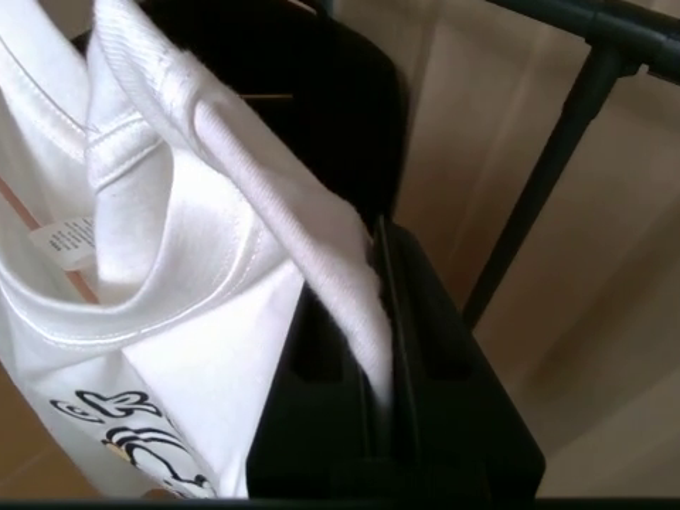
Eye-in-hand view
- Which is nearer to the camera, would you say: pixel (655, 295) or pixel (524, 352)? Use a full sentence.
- Comparing pixel (655, 295) with pixel (524, 352), the nearer to the camera is pixel (655, 295).
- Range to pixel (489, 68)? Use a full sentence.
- The depth of pixel (489, 68) is 50.5 cm.
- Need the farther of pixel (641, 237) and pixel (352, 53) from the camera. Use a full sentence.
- For pixel (641, 237) versus pixel (352, 53), the deeper object is pixel (352, 53).
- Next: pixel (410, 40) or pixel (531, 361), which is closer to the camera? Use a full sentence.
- Comparing pixel (410, 40) with pixel (531, 361), the nearer to the camera is pixel (410, 40).
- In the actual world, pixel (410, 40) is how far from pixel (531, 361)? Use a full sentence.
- The direct distance between pixel (410, 40) and pixel (531, 361) works out to 49.7 cm.
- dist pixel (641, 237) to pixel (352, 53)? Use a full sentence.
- The direct distance between pixel (641, 237) and pixel (352, 53) works out to 39.6 cm.
